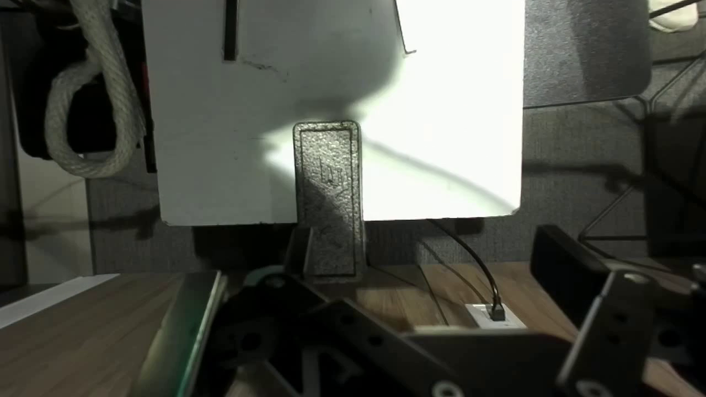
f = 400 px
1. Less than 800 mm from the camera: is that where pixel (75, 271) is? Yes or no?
No
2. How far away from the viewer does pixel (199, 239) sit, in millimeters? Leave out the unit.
1265
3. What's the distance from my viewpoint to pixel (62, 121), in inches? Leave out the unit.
15.3
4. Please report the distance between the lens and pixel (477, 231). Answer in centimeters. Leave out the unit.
118.4
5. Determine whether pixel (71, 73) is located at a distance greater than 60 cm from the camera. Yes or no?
No
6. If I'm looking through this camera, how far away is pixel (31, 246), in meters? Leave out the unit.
1.277
